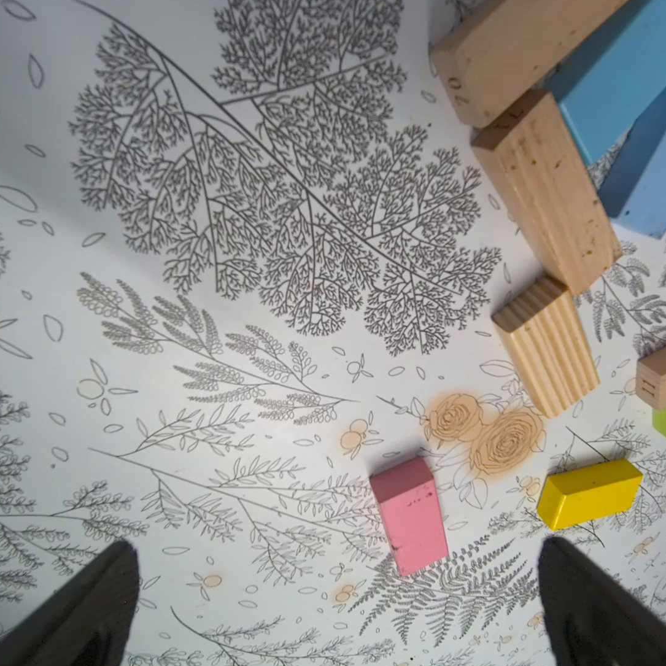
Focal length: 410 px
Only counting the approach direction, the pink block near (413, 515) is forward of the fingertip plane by 0.08 metres.
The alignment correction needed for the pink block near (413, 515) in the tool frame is 0.04 metres right and 0.08 metres down.
